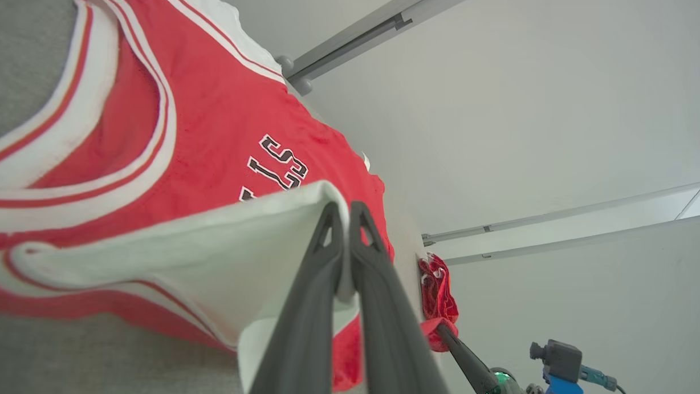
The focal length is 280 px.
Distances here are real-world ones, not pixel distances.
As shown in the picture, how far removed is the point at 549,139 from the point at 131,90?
3.251ft

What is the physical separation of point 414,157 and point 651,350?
1090mm

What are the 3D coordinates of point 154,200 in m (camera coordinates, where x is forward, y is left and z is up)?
(0.168, 0.118, -0.002)

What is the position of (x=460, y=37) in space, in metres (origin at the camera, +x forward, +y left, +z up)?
(0.576, -0.234, 0.338)

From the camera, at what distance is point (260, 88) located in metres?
0.292

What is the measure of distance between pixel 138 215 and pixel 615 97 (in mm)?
995

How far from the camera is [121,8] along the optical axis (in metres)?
0.177

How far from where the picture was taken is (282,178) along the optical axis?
0.911 ft

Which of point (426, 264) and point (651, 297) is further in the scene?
point (651, 297)

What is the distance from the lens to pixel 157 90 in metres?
0.190

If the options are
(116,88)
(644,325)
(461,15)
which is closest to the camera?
(116,88)

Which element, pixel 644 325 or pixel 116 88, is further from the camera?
pixel 644 325

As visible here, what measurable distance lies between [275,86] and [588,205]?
4.441 ft

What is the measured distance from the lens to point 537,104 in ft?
2.345

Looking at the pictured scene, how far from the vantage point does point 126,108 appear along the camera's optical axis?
0.170 m

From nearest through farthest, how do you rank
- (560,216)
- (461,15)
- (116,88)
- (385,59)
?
(116,88) → (461,15) → (385,59) → (560,216)

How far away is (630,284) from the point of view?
3.302 feet

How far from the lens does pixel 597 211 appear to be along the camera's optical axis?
1144 millimetres

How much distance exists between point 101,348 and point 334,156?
0.999ft

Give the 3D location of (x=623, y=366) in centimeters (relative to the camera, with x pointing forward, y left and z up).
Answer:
(95.4, -98.7, -61.5)

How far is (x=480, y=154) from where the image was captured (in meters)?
0.889

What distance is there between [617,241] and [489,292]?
549 mm
